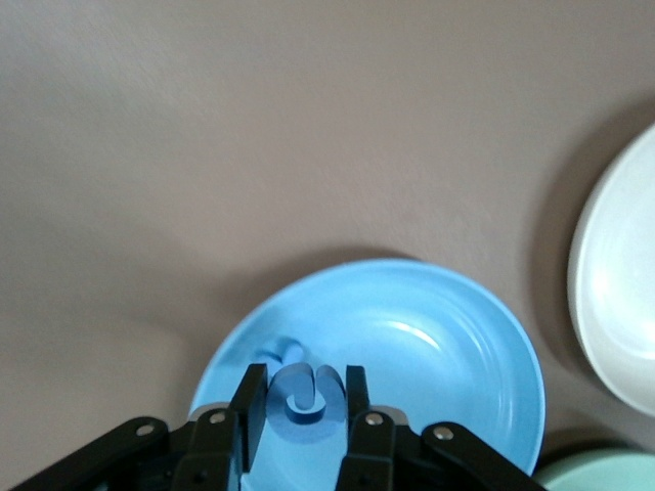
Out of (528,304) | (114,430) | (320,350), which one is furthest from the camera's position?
(528,304)

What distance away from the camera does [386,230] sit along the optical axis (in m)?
0.223

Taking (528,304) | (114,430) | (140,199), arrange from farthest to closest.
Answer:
1. (528,304)
2. (140,199)
3. (114,430)

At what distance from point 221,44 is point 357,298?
14.6 centimetres

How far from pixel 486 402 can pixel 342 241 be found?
0.430ft

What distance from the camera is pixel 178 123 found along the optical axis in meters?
0.196

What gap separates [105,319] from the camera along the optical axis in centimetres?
20.4

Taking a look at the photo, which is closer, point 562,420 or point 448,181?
point 448,181

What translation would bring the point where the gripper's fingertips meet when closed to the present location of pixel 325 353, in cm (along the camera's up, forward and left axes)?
(0.4, 5.7, -0.8)

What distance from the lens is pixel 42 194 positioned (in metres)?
0.190

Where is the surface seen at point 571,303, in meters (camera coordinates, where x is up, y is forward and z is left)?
(-0.032, 0.236, -0.144)

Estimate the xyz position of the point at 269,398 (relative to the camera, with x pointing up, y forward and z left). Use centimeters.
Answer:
(-5.5, 14.6, 2.3)

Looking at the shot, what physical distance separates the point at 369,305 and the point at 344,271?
0.098 ft

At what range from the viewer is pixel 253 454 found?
0.133 metres

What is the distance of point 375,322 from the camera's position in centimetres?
22.3

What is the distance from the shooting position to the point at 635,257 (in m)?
0.245

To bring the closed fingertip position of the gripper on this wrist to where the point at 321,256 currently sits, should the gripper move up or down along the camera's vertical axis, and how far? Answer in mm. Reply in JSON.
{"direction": "up", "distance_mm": 59}

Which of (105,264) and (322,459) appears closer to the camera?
(105,264)

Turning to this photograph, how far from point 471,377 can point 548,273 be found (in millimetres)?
81

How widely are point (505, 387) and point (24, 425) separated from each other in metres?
0.264

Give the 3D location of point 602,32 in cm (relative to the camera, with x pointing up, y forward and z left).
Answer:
(12.6, 22.8, -15.7)

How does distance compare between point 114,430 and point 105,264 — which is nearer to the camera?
point 114,430

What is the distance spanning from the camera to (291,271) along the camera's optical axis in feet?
0.712

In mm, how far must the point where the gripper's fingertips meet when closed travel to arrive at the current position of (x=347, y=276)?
66

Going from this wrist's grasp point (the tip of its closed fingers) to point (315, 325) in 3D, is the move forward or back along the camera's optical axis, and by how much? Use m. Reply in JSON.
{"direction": "forward", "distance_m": 0.051}

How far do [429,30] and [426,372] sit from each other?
191 mm

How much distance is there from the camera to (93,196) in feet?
0.638
